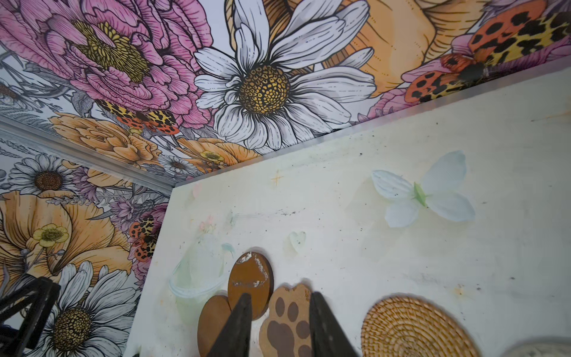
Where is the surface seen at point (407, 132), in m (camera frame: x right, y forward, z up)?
(0.186, 0.291, 0.074)

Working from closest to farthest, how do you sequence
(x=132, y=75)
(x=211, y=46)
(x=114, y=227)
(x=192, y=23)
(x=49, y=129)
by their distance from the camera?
(x=192, y=23) < (x=211, y=46) < (x=132, y=75) < (x=49, y=129) < (x=114, y=227)

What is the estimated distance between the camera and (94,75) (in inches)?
13.61

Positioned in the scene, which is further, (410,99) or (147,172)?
(147,172)

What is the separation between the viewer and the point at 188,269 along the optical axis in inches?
20.36

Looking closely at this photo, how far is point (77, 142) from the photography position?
0.566 m

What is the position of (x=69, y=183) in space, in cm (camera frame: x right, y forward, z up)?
(-62.1, 58.8, 1.0)

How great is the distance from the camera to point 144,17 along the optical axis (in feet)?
0.826

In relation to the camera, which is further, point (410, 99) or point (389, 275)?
point (410, 99)

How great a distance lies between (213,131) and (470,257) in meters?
0.464

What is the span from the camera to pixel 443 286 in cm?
21.4

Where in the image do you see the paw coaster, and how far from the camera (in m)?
(290, 321), 0.297 m

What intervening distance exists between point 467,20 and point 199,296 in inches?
23.82

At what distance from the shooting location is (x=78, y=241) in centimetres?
58.3

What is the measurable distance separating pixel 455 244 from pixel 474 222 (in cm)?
2.9

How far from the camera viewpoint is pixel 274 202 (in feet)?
1.342

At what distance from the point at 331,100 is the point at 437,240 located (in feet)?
0.789

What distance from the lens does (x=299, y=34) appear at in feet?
0.822
